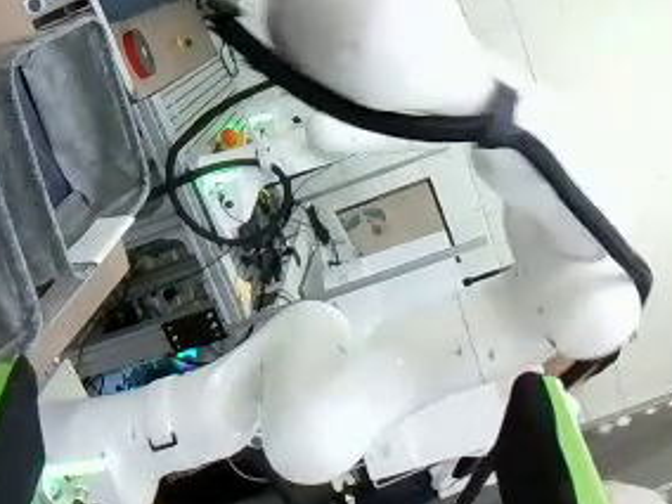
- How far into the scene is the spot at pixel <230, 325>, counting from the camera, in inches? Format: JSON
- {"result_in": 85.3}
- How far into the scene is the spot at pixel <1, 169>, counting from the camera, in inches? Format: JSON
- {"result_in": 27.9}
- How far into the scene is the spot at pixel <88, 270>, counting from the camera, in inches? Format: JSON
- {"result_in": 31.2}
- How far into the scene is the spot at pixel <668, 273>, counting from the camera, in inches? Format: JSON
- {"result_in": 133.7}
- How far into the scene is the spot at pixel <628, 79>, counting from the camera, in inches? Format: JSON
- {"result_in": 125.2}
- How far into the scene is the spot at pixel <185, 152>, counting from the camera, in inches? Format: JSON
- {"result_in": 80.2}
